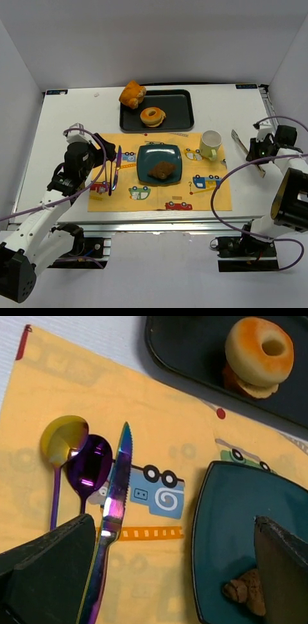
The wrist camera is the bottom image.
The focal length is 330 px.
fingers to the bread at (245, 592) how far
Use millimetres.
Looks like 220 mm.
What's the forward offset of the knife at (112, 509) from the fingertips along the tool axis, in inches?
Something like 3.8 in.
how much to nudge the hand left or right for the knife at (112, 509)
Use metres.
Maybe 0.063 m to the left.
